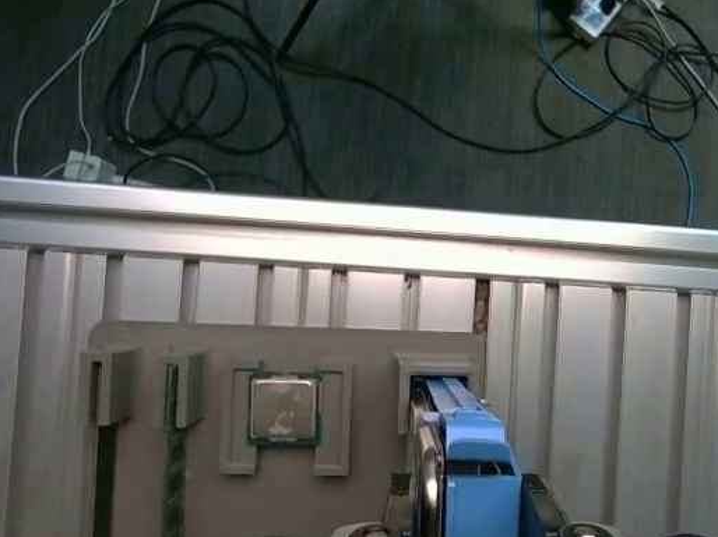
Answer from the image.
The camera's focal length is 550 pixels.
### How much is the width of the square silver processor chip?
approximately 0.034 m

